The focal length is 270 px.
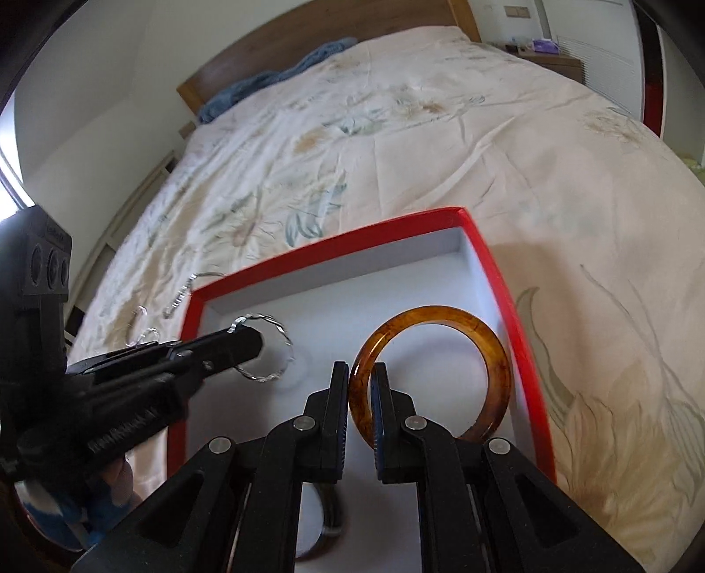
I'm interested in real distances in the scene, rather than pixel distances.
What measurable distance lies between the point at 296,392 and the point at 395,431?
0.332 feet

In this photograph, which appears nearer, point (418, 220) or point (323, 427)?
point (323, 427)

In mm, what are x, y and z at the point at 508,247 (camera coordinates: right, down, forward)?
(95, -34, 153)

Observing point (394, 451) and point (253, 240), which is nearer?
point (394, 451)

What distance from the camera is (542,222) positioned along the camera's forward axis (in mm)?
146

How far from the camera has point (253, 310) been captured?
207mm

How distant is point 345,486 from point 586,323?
15.6 centimetres

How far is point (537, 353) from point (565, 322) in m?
0.03

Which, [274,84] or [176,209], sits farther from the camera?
[274,84]

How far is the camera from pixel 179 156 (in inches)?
65.75

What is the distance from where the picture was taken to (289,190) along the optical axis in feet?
0.97

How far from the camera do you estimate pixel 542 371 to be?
0.372 feet

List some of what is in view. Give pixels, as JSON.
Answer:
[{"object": "wooden headboard", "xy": [309, 49]}, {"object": "amber bangle", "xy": [494, 344]}]

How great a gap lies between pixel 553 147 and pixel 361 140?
0.23 m

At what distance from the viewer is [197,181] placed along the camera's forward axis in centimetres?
61.9

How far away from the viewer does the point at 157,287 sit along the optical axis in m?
0.34

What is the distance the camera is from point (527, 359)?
0.304 ft

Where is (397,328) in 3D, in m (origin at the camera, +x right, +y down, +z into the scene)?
(0.017, 0.013, 0.122)
